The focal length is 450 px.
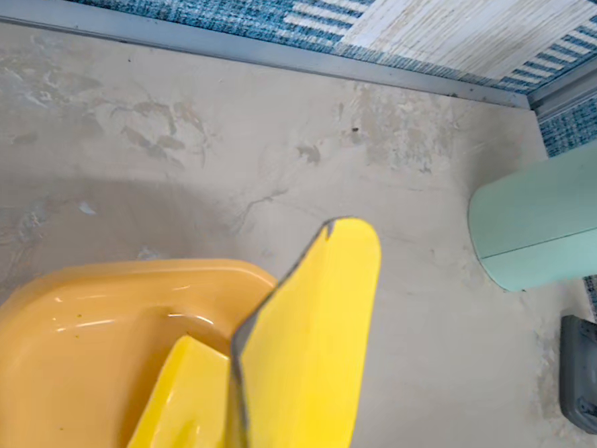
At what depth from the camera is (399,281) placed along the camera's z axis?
39.0 cm

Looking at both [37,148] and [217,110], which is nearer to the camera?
[37,148]

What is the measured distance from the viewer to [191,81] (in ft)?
1.06

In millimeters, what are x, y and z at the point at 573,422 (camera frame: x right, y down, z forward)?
(268, 186, 473)

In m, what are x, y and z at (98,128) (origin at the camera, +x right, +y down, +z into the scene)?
(-0.124, -0.054, 0.270)

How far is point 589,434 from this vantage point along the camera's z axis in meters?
0.49

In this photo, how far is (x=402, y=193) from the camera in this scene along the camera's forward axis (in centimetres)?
42.8

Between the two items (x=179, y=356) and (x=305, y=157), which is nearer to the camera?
(x=179, y=356)

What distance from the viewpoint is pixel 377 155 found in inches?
16.64

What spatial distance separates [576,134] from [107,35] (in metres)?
0.57

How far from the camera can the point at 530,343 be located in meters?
0.47

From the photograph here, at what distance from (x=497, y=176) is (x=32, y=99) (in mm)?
456

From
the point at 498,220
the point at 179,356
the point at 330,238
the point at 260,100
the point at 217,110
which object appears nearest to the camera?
the point at 330,238

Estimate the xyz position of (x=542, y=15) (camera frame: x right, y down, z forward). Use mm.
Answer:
(229, -185, 496)

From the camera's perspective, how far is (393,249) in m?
0.40

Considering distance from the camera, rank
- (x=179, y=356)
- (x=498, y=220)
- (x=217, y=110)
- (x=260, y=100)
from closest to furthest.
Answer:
1. (x=179, y=356)
2. (x=217, y=110)
3. (x=260, y=100)
4. (x=498, y=220)

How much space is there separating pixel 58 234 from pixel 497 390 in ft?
1.27

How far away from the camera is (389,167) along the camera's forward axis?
42.7 centimetres

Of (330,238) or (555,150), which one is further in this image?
(555,150)

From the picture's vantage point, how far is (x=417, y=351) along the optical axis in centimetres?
37.8

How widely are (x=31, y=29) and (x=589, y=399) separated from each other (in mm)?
565

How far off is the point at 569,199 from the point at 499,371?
0.497 ft
